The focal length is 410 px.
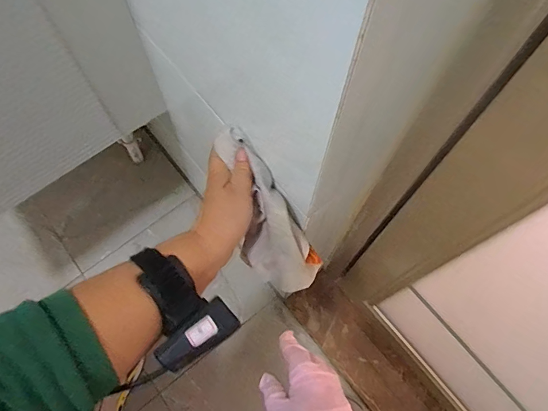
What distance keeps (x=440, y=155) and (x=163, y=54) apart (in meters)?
0.404

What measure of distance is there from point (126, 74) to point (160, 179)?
0.385 metres

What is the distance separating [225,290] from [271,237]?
1.641 feet

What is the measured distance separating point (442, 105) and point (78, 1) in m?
0.399

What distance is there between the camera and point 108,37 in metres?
0.510

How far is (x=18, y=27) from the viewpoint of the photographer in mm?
419

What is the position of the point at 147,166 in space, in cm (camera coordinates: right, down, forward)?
(-29.7, -9.2, 95.2)

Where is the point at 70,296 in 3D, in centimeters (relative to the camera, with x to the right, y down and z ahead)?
(-15.7, 7.0, 31.2)

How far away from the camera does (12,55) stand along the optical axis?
440 mm

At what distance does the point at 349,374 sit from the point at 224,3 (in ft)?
2.280

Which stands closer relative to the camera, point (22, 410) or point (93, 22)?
point (22, 410)

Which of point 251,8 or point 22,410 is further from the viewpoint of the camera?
point 251,8

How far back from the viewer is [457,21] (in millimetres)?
259

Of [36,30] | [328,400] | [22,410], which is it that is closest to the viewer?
[22,410]

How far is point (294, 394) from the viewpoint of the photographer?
1.235ft

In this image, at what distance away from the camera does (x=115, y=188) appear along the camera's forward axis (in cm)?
92.6

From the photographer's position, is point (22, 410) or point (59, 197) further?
point (59, 197)

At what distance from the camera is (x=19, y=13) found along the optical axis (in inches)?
16.14

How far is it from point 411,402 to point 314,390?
0.520 m

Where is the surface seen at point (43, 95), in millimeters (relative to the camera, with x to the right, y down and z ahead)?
(-288, -137, 504)

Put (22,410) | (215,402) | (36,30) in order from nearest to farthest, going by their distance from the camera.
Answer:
(22,410) < (36,30) < (215,402)

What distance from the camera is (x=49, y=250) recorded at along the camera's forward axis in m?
0.854

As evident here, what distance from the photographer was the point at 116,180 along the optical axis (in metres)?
0.936
